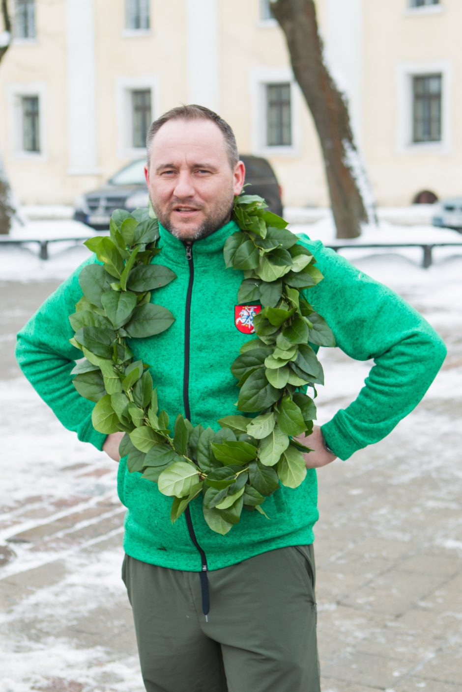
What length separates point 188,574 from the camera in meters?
2.68

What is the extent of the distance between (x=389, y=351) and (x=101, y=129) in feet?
111

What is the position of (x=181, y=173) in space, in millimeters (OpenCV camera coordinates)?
(-113, -394, 2609)

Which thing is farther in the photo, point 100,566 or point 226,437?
point 100,566

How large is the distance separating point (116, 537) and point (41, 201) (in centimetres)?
3194

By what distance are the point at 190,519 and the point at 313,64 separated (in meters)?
16.3

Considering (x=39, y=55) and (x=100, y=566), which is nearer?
(x=100, y=566)

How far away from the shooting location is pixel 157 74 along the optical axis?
3428 centimetres

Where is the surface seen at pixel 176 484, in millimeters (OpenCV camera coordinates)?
(-123, 312, 2584)

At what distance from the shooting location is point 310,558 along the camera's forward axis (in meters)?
2.75

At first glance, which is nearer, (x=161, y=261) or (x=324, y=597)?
(x=161, y=261)

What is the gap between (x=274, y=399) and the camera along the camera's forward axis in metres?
2.63

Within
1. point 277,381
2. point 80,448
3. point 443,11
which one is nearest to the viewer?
point 277,381

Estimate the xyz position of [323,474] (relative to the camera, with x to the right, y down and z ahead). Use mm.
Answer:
(533, 744, 6625)

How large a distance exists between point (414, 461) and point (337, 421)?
4.19 m

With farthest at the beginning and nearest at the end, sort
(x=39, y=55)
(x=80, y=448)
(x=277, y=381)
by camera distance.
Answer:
(x=39, y=55) > (x=80, y=448) > (x=277, y=381)

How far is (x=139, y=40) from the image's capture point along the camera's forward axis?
113 feet

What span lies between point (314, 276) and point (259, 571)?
70 cm

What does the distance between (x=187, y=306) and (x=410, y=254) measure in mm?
15037

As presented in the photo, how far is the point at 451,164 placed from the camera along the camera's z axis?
30.2 m

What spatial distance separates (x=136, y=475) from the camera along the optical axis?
9.04ft

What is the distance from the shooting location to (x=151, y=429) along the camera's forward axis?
2668 mm

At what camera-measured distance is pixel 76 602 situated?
15.4 ft
